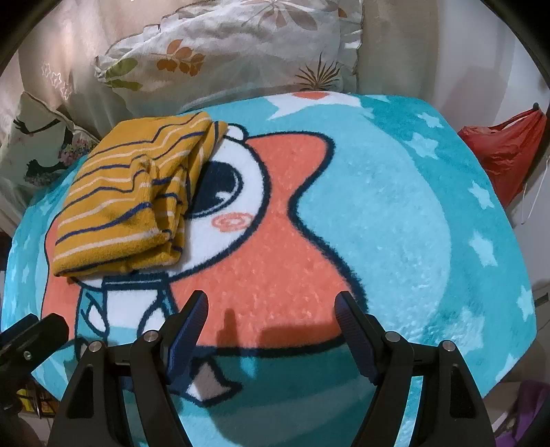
[request] Along the viewing direction, how far away is the spot at (380, 191)? Give it in centimetres. Just the number.
[reply] 19.0
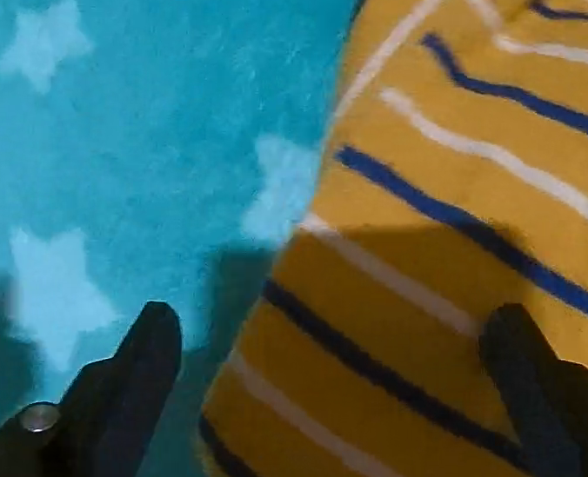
[request] Along the viewing direction, how far away is the spot at (14, 233)? Give it in centimetres. Just the number.
[reply] 18.5
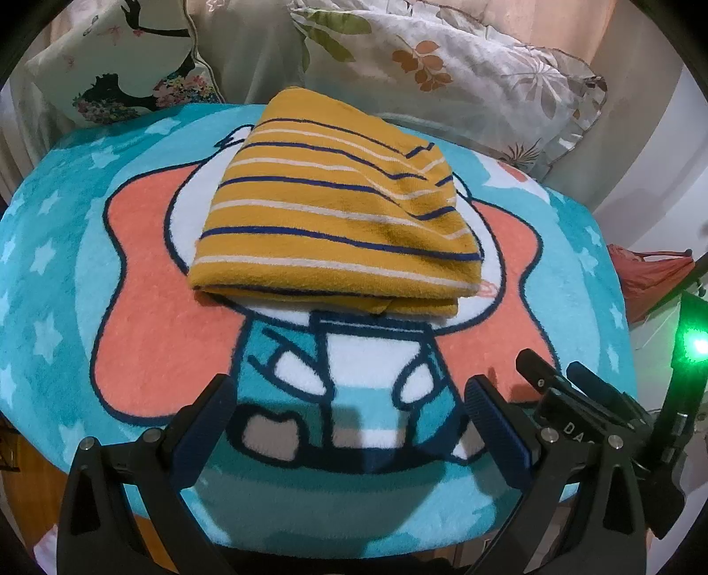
[request] Along the viewing direction, how far away is the spot at (528, 178)? Give it in centimetres. Just the number.
[reply] 36.6
